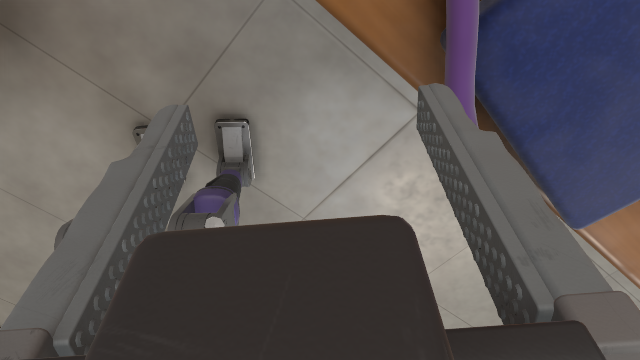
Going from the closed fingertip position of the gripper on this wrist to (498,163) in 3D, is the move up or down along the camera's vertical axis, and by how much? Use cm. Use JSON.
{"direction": "down", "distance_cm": 1.9}

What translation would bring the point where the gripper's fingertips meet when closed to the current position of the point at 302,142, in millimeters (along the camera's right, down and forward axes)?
(-39, -73, 1009)

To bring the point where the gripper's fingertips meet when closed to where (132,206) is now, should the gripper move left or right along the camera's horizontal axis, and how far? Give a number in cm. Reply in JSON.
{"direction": "left", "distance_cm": 4.0}

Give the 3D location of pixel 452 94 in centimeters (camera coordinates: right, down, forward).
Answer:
(4.4, -2.8, 15.3)

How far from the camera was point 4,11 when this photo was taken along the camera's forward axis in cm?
97.9

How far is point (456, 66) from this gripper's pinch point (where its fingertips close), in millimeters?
107

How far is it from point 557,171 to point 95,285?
28.1 cm

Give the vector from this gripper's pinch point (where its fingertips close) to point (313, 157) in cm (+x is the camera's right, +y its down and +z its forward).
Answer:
(-1.2, -3.6, 103.5)

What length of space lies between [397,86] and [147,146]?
1.00 meters

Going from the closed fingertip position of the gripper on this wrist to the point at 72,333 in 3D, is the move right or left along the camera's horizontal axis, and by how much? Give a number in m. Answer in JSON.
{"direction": "left", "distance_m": 0.039}

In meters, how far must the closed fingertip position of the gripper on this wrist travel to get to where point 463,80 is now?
0.11

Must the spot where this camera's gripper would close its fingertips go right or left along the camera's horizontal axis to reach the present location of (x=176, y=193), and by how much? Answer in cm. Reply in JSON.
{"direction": "left", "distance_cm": 3.9}

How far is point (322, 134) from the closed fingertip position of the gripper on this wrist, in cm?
100.0

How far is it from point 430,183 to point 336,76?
40.7 centimetres

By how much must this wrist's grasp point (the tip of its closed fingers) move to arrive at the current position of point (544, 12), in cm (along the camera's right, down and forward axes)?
(12.0, -6.2, 6.7)

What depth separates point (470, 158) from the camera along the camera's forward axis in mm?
119

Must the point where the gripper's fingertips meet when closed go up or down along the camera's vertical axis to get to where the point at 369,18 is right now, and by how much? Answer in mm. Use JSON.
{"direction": "up", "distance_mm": 68}

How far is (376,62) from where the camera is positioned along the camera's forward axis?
105.5 cm

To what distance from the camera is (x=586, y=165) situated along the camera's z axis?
28.9 cm

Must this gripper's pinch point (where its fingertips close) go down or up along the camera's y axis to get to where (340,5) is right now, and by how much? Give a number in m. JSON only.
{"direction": "up", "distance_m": 0.074}
